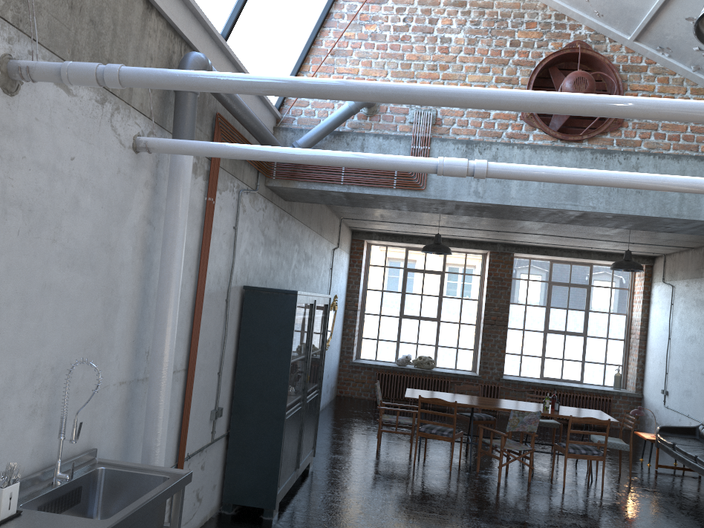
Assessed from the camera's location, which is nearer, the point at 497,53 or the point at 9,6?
the point at 9,6

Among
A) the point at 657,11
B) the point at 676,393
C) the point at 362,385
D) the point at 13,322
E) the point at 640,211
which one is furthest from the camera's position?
the point at 362,385

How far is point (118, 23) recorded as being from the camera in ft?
12.4

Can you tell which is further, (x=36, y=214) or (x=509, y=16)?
(x=509, y=16)

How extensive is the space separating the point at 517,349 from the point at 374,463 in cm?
751

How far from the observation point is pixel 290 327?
21.7ft

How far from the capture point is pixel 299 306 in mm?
6994

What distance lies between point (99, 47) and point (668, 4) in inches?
199

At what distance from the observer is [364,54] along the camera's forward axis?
7.38 meters

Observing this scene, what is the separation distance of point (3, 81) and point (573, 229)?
33.9 feet

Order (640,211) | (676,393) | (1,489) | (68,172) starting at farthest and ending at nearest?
1. (676,393)
2. (640,211)
3. (68,172)
4. (1,489)

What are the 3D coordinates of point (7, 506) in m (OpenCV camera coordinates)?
(-1.50, 1.06, 2.85)

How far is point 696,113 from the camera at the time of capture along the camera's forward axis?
251 centimetres

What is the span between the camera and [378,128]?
7310 millimetres

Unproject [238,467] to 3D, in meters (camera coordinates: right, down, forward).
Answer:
(-1.15, 2.05, 6.60)

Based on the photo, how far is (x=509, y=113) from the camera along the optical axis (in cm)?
716

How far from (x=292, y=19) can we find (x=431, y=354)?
10.7 metres

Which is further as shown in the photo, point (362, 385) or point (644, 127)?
point (362, 385)

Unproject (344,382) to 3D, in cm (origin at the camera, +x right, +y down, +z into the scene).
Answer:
(-18, 277, 1539)

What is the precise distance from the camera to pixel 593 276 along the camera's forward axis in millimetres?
15680

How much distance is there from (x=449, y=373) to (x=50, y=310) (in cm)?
1248

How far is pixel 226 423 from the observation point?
6.66 metres

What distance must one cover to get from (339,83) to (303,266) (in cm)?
734
